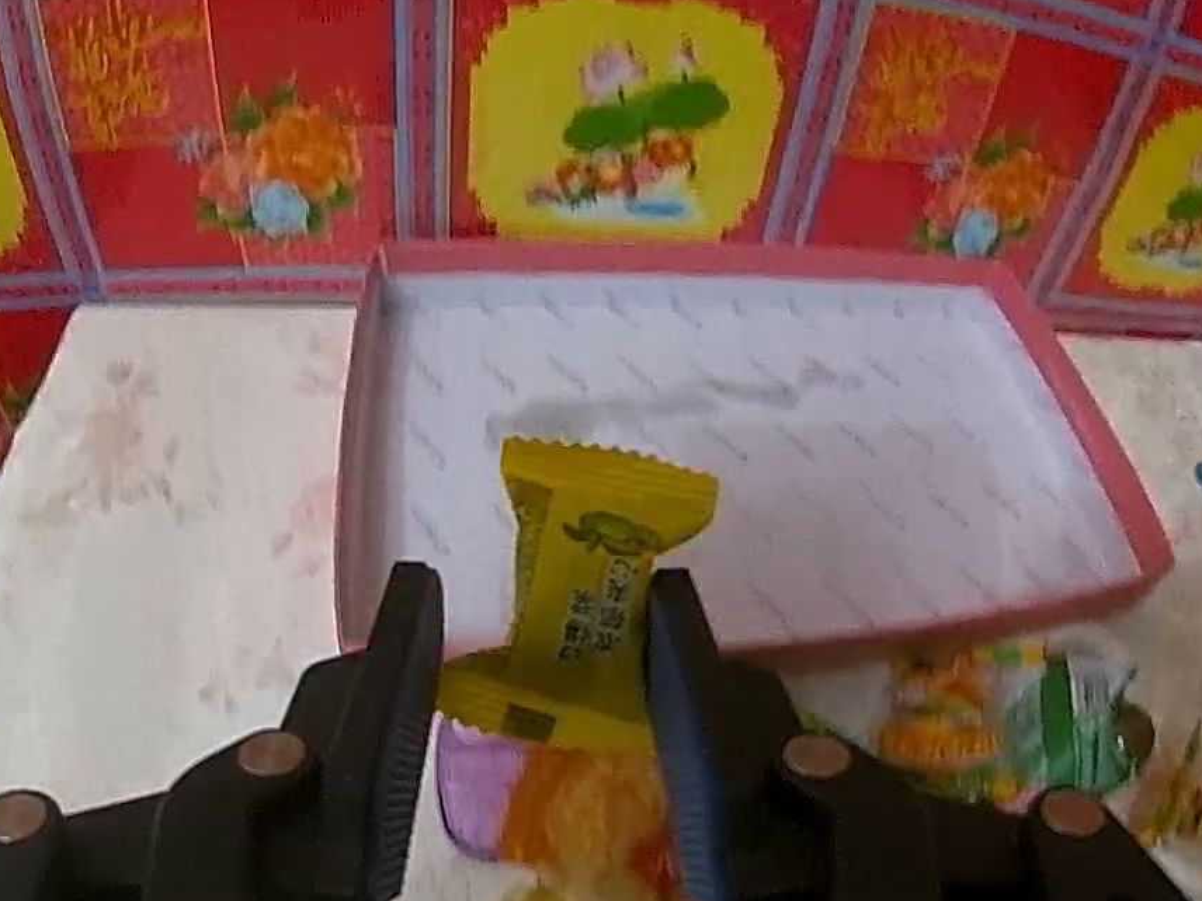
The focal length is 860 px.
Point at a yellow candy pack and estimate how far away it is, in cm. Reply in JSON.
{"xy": [594, 515], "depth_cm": 12.0}
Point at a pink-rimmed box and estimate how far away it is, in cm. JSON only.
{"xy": [921, 472], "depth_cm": 30.4}
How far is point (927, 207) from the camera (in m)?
0.337
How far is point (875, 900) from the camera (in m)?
0.058
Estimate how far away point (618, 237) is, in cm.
34.2
